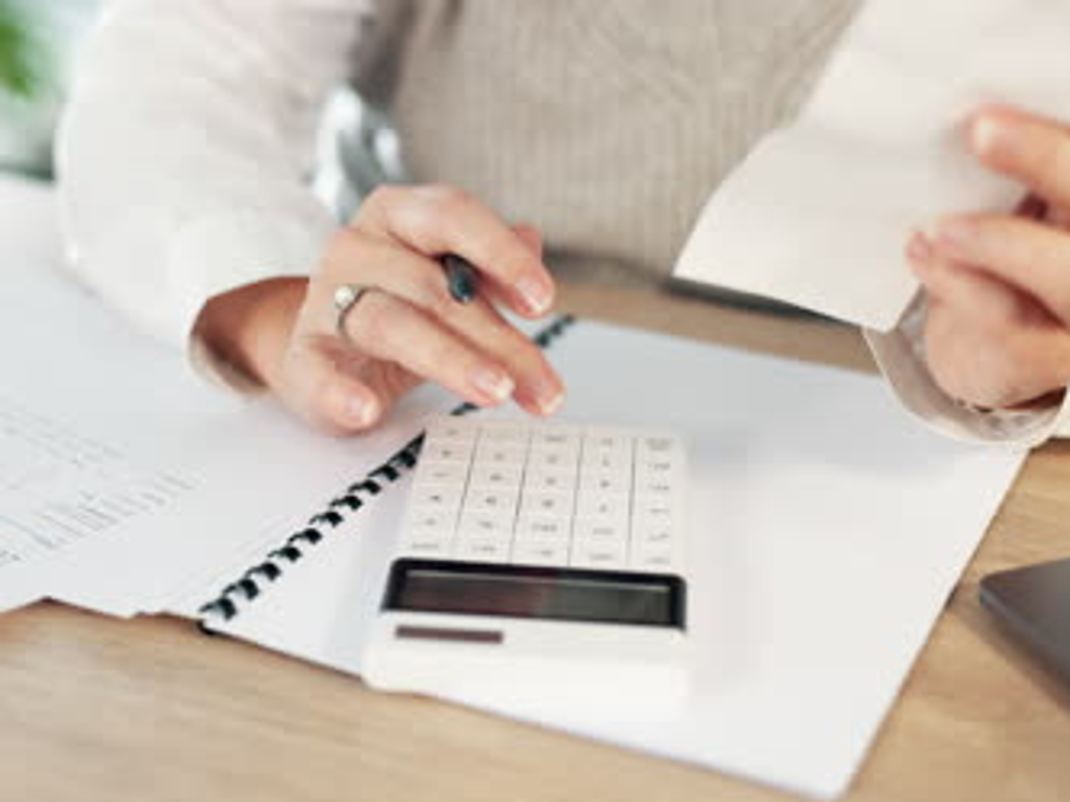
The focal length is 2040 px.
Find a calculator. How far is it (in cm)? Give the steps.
Position in the image: (539, 565)
Opposite edges: (372, 629), (684, 516)
Apparent size = sqrt((684 - 372)**2 + (629 - 516)**2) = 332 px
True size ~ 10.3 cm
Distance from the camera = focal length * true size / apparent size = 2040 * 10.3 / 332 = 63.3 cm
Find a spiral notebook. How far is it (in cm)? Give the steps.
Position in the image: (762, 552)
Opposite edges: (175, 610), (981, 533)
Apparent size = sqrt((981 - 175)**2 + (610 - 533)**2) = 810 px
True size ~ 26.4 cm
Distance from the camera = focal length * true size / apparent size = 2040 * 26.4 / 810 = 66.5 cm
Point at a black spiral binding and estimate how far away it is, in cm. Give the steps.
Position in the image: (333, 513)
Opposite edges: (198, 626), (572, 317)
Apparent size = sqrt((572 - 198)**2 + (626 - 317)**2) = 485 px
True size ~ 15.2 cm
Distance from the camera = focal length * true size / apparent size = 2040 * 15.2 / 485 = 63.9 cm
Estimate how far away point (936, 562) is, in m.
0.666
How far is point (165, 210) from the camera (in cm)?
83.3
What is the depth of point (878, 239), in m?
0.651
